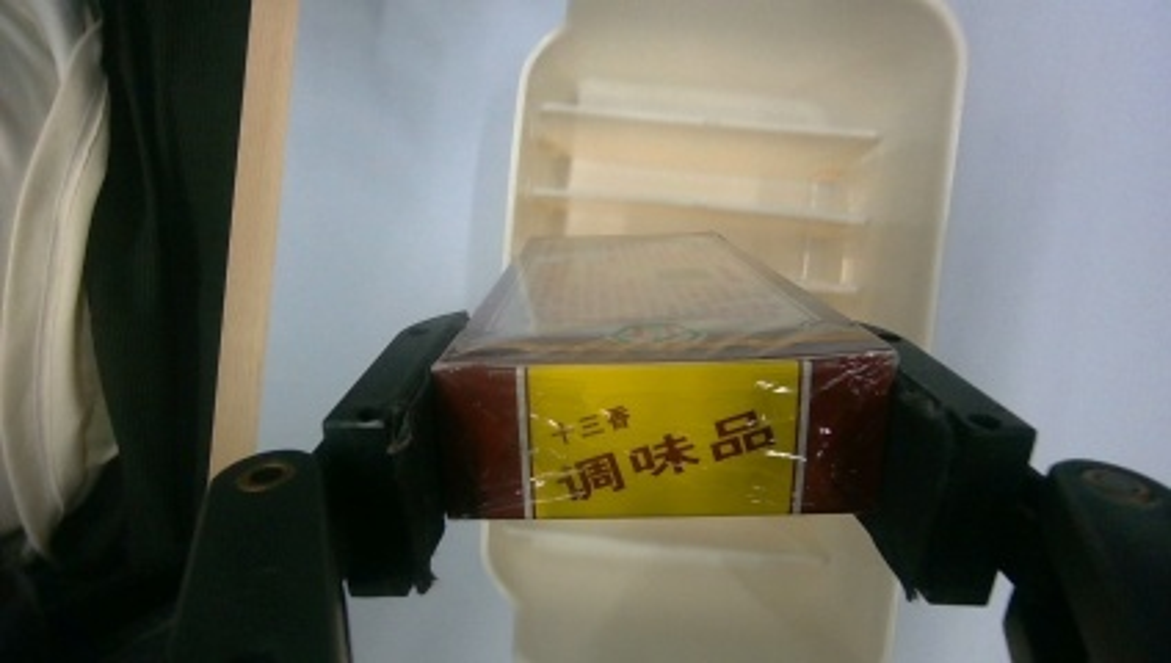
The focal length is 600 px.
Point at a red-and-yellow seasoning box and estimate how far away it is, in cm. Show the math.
Position in the image: (664, 390)
Endpoints: (434, 380), (893, 371)
Apparent size = sqrt((893 - 434)^2 + (380 - 371)^2) = 459 px
True size: about 5.9 cm
Depth = focal length * true size / apparent size = 600 * 5.9 / 459 = 7.7 cm
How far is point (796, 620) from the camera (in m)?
0.220
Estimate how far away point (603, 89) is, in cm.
27.0
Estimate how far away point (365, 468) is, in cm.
7.0
